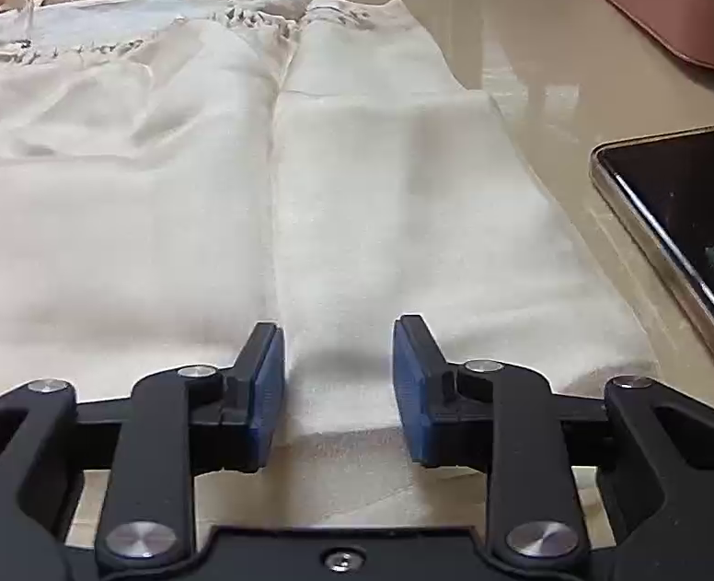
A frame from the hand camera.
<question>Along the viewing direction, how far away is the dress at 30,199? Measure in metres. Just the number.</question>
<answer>0.234</answer>
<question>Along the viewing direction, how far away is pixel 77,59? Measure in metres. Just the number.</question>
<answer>0.328</answer>
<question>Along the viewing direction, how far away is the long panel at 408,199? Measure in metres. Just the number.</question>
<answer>0.215</answer>
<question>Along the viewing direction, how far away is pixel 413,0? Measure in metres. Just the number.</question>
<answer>0.393</answer>
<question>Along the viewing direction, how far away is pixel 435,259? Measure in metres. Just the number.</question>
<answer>0.193</answer>
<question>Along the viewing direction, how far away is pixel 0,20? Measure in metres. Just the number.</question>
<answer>0.395</answer>
